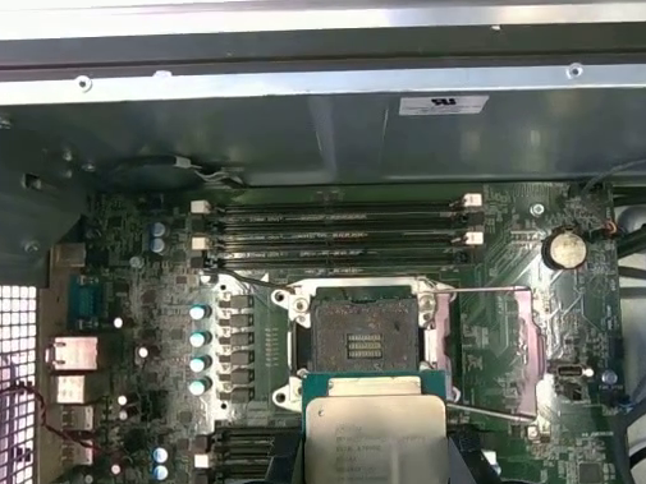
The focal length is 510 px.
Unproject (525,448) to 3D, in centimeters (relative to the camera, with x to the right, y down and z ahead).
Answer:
(11.1, 11.3, 26.8)

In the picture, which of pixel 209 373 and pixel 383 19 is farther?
pixel 209 373

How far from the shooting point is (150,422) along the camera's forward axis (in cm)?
28.2

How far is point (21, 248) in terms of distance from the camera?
230 millimetres

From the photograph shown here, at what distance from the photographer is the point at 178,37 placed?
0.475 feet

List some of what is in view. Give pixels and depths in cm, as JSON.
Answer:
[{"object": "cpu cover", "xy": [527, 345], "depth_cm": 27.4}, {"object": "grey case wall", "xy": [323, 139], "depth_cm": 21.8}]

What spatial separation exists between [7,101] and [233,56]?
0.216 feet

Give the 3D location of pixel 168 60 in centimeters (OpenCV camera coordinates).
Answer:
(-4.3, -5.1, 14.5)

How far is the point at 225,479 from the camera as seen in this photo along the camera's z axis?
0.893ft

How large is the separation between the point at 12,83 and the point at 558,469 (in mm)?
299

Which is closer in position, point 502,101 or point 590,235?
point 502,101

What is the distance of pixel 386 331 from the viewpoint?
277 millimetres

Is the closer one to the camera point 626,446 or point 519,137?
point 519,137

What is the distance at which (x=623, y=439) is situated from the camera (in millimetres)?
254

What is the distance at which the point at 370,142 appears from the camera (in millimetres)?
219

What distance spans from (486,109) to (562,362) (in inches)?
6.37

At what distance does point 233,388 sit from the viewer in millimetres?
278

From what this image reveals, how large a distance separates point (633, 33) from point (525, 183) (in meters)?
0.15
